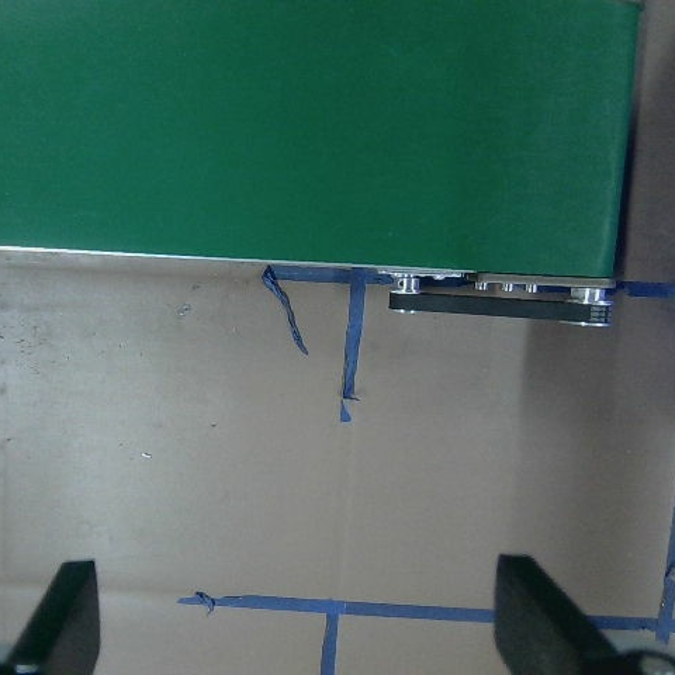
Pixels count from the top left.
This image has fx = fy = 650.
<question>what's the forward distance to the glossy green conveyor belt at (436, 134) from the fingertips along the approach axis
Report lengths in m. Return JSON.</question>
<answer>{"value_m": 0.224}</answer>
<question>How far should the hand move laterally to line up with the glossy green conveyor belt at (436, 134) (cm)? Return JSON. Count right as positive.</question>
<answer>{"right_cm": 9.5}</answer>
